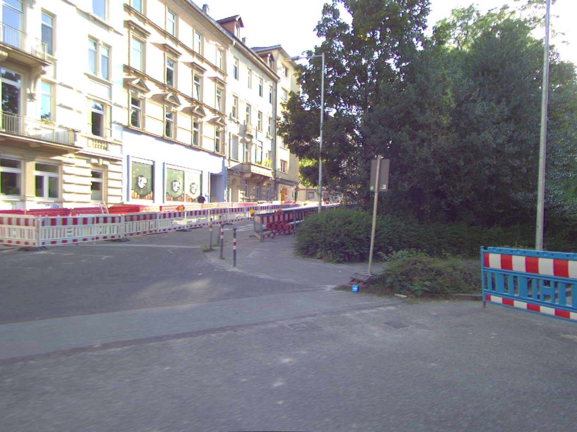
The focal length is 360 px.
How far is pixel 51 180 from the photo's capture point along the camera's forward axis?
18.2 m

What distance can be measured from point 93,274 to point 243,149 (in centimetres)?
2950

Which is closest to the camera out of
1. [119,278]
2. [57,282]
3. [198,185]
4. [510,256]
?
[510,256]

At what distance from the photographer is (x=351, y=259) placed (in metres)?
11.4

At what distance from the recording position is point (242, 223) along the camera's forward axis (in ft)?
73.4

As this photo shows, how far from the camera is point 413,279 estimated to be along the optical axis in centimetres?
730

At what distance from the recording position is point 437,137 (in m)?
11.9

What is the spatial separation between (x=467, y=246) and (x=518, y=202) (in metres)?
2.85

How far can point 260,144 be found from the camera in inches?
1566

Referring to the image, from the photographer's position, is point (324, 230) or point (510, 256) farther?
point (324, 230)

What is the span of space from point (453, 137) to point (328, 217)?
17.9 feet

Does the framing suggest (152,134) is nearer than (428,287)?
No

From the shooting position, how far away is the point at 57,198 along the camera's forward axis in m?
18.0

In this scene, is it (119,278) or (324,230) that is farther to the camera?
(324,230)

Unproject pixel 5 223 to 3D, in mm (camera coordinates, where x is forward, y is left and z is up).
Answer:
(11345, 9402, -223)

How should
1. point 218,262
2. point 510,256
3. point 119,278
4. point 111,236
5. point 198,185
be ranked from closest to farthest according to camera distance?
1. point 510,256
2. point 119,278
3. point 218,262
4. point 111,236
5. point 198,185

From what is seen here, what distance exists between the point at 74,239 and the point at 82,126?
9623mm

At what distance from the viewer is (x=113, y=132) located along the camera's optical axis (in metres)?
21.1

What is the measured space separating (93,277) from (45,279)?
2.82ft

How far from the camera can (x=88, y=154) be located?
19512 mm

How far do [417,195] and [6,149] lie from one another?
59.4 feet

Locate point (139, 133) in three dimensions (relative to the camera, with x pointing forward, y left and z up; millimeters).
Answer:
(23070, 9867, 5265)

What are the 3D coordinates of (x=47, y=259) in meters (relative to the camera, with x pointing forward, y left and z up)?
(9.20, 6.47, -1.11)
